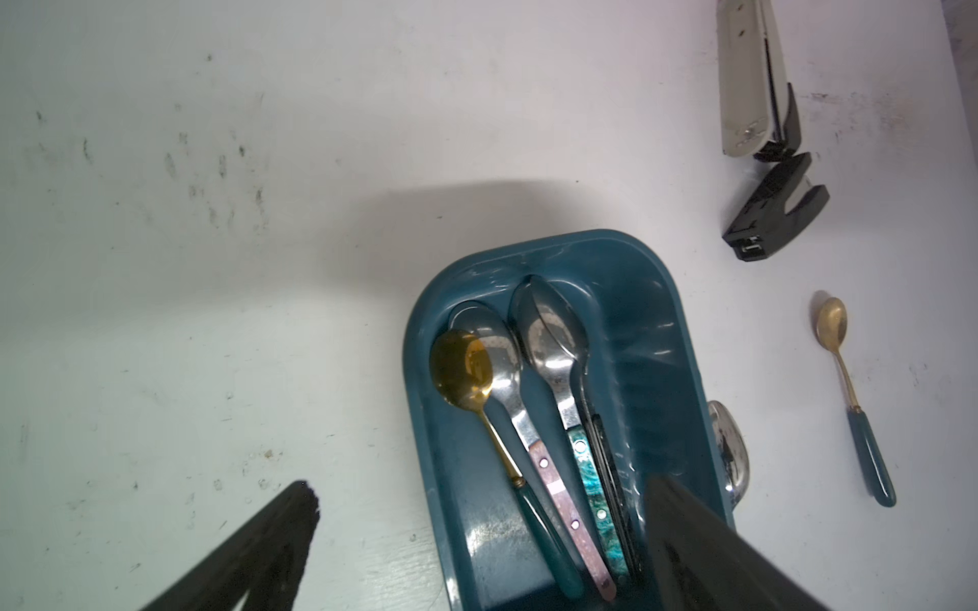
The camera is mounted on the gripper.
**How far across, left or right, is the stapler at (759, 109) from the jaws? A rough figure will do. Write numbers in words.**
Right: twenty-four centimetres

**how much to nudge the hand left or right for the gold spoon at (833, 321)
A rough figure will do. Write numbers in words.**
Right: thirty-three centimetres

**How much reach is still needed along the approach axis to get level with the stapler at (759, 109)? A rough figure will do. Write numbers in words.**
Twenty-seven centimetres

